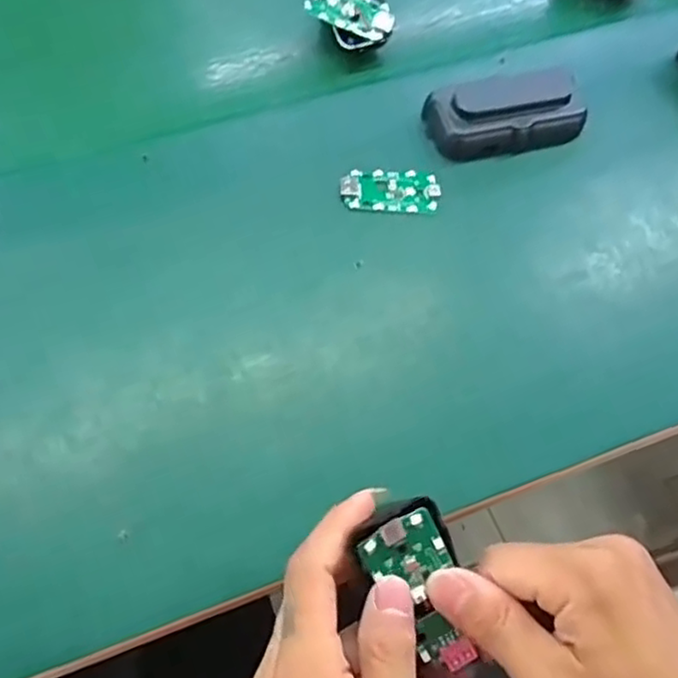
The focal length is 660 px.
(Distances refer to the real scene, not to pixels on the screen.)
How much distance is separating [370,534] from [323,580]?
0.029m

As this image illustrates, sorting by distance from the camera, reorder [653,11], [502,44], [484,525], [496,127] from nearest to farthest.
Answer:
1. [496,127]
2. [502,44]
3. [653,11]
4. [484,525]

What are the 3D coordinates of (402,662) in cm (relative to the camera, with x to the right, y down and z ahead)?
(2.4, 12.1, 24.5)

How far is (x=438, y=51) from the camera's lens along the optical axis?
513 millimetres

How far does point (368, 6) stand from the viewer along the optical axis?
49.0cm

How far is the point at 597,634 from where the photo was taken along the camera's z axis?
0.230 meters

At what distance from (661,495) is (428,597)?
990mm

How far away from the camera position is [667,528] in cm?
109.4

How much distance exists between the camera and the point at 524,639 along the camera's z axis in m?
0.245

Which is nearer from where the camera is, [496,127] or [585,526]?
[496,127]

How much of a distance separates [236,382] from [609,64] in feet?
1.205

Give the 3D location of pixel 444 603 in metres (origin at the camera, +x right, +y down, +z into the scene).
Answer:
(0.042, 0.105, 0.259)

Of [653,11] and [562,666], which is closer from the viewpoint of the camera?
[562,666]

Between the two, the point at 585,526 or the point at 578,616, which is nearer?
the point at 578,616

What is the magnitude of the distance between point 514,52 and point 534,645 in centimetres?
42.7

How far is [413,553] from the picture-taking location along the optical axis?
266mm

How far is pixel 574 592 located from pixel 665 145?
14.10 inches

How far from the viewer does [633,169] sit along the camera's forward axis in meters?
0.459

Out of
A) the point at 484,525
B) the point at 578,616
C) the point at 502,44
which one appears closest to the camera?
the point at 578,616

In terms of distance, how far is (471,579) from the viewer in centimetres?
25.8

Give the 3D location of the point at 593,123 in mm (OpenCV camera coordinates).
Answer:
(177, -149, 467)

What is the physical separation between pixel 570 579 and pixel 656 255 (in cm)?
27.2

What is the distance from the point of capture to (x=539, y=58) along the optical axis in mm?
502
